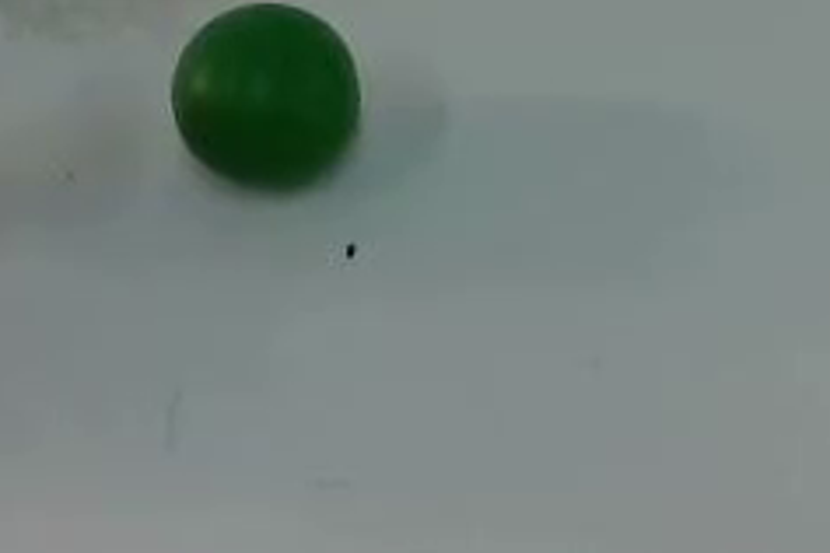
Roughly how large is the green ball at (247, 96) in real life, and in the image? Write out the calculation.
Real size ≈ 4.4 cm
Endpoints: (173, 96), (358, 96)
Apparent size = 358 - 173 = 185 px
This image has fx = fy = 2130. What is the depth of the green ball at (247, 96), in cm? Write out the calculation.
Depth = focal length × real size / apparent size = 2130 × 4.4 / 185 = 50.7 cm
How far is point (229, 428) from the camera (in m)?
0.47
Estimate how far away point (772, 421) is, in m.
0.47
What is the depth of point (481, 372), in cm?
47.9
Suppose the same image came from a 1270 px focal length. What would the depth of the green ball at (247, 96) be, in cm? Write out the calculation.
Depth = focal length × real size / apparent size = 1270 × 4.4 / 185 = 30.2 cm
